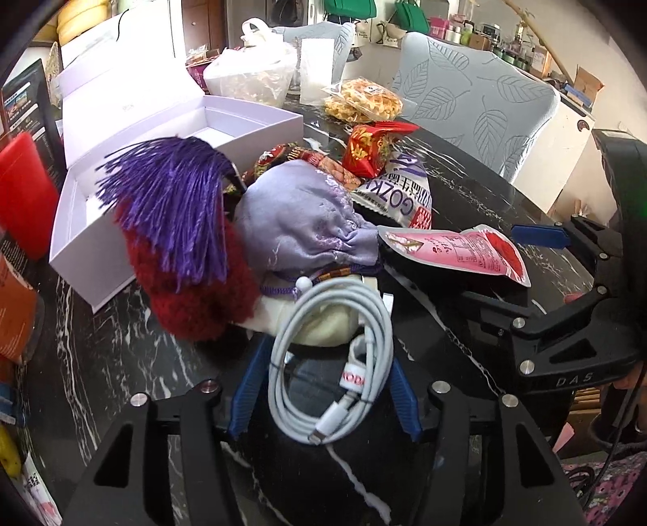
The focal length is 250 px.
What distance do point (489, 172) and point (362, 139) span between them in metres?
0.231

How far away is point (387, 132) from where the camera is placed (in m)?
0.150

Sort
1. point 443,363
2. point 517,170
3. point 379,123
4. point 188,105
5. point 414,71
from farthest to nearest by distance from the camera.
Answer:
1. point 414,71
2. point 517,170
3. point 188,105
4. point 379,123
5. point 443,363

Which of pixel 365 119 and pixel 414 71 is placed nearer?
pixel 365 119

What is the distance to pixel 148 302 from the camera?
13.6 centimetres

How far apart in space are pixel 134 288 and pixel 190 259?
115 millimetres

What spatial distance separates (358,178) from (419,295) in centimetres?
8.6

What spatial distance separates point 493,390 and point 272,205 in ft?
0.525

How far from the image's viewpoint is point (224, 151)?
5.78 inches

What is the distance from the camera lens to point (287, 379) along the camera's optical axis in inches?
4.58

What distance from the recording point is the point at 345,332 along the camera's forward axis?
0.114 meters

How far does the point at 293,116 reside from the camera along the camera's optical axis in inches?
7.10

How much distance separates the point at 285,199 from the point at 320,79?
0.360 m

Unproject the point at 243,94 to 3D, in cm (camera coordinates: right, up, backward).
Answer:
(-11.0, 25.0, -26.8)

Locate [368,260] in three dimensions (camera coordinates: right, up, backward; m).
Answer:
(0.021, 0.006, -0.114)

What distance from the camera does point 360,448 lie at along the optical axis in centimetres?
9.6

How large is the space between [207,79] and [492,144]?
56.8 centimetres

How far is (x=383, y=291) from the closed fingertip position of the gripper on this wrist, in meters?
0.048

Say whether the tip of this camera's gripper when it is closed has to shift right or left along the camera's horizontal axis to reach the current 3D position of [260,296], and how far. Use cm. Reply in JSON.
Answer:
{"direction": "left", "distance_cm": 3.2}

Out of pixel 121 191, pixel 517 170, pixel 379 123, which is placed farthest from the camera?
pixel 517 170

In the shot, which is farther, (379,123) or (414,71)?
(414,71)

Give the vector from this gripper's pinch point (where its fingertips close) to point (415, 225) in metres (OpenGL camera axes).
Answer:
(0.060, 0.066, -0.020)

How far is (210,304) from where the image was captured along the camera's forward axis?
0.090 m

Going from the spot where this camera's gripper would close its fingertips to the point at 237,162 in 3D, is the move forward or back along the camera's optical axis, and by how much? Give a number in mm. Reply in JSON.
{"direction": "forward", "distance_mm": 30}

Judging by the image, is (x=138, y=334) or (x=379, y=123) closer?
(x=138, y=334)

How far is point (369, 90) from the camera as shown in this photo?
26.9 cm

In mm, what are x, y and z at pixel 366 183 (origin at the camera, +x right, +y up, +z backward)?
(29, 58, -151)
